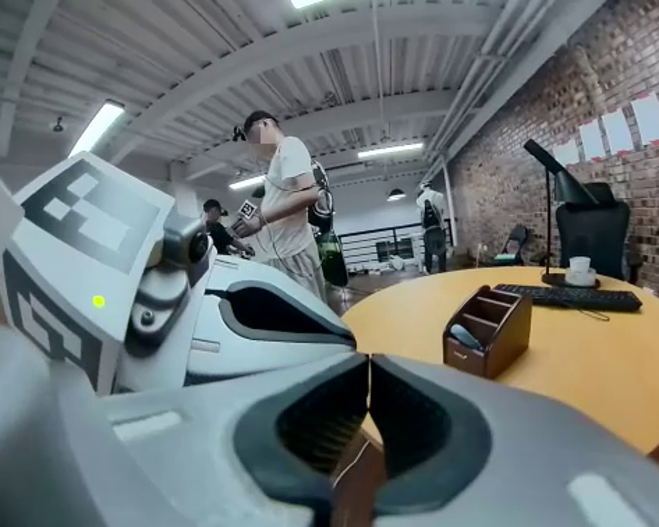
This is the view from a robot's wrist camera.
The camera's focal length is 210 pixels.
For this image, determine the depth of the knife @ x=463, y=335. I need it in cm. It's about 29.3cm away.
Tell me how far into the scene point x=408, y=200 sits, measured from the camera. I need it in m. Looks like 4.525m.
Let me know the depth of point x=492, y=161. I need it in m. The depth is 2.321m.
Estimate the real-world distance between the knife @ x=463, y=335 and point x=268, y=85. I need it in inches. Best guess: 124.3in.
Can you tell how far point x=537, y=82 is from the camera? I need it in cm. I'd estimate 100.0cm.
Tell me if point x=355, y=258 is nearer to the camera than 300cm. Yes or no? no
